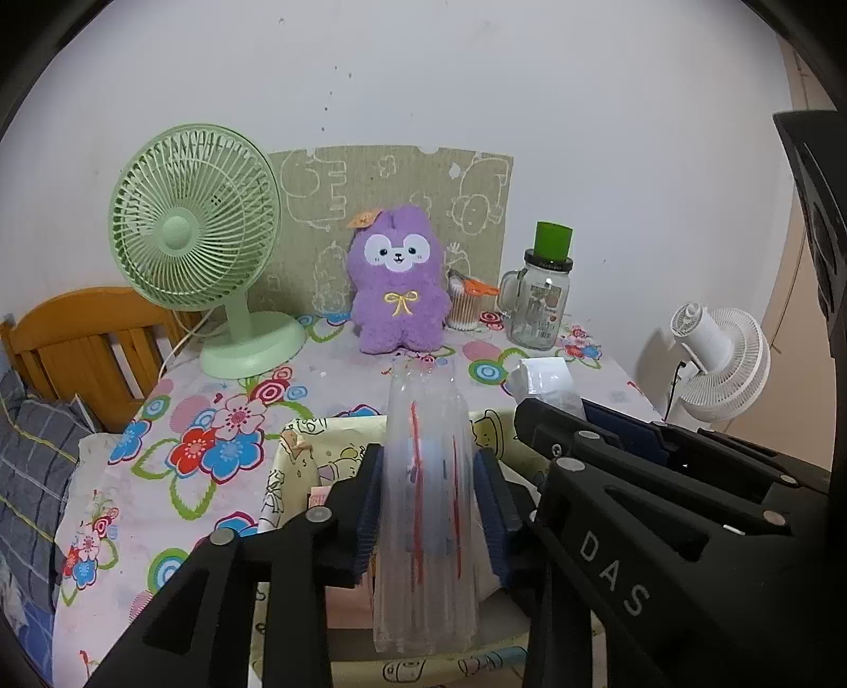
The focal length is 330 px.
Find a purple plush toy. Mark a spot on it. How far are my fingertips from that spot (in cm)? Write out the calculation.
Where the fingertips would meet: pixel (426, 454), depth ≈ 13.1 cm
Purple plush toy: pixel (395, 259), depth ≈ 41.9 cm
Forward = object depth - fingertip depth = 41.9 - 13.1 = 28.8 cm
Right of the fingertips ≈ -4.1 cm
Down from the fingertips ≈ -18.3 cm
Straight-line distance = sqrt(forward^2 + right^2 + down^2) = sqrt(28.8^2 + (-4.1)^2 + (-18.3)^2) = 34.4 cm
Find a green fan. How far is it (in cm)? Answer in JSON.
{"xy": [195, 201], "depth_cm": 22.3}
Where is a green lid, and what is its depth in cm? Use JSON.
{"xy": [551, 237], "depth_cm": 39.2}
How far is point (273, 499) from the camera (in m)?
0.15
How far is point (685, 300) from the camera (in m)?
0.63
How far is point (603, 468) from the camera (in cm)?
7.3
